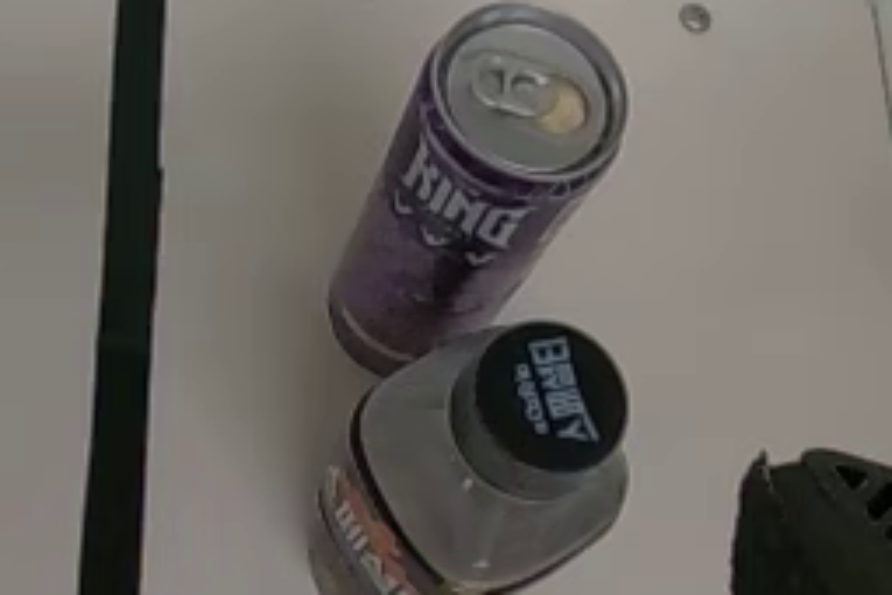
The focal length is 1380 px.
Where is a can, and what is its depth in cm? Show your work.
Position in the image: (512, 127)
Edge pixels: (396, 137), (544, 249)
Span in pixels = √((544 - 396)² + (249 - 137)²) = 186 px
Real span ≈ 5.3 cm
Distance = focal length · real span / span in pixels = 1380 · 5.3 / 186 = 39.3 cm
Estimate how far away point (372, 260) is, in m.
0.441
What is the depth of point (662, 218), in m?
0.542
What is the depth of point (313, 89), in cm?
52.9
